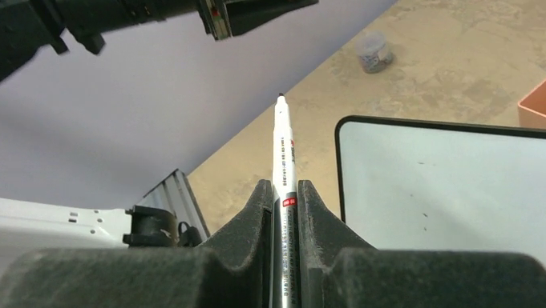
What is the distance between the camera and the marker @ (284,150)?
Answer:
15.3 cm
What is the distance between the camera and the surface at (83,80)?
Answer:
62.6 cm
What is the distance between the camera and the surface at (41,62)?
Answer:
58.7 cm
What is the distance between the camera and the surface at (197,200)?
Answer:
68.9 cm
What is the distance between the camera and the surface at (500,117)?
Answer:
45.1 cm
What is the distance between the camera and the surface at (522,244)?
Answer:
23.7 cm
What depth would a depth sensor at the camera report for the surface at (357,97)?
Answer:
63.1 cm
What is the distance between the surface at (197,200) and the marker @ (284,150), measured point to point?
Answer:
56.5 cm
